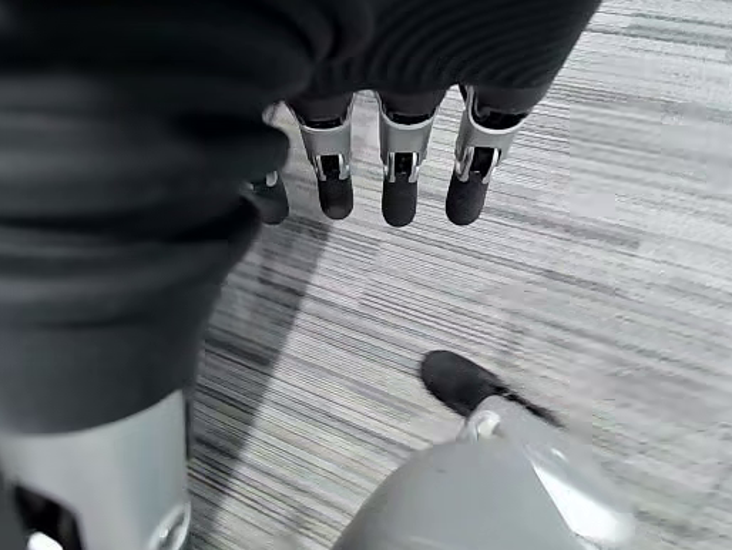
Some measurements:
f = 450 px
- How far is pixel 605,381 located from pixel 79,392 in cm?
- ~57.8 cm.
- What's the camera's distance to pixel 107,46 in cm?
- ~4.4 cm.
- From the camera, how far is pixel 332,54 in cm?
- ~7.7 cm.
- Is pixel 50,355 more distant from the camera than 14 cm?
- No.
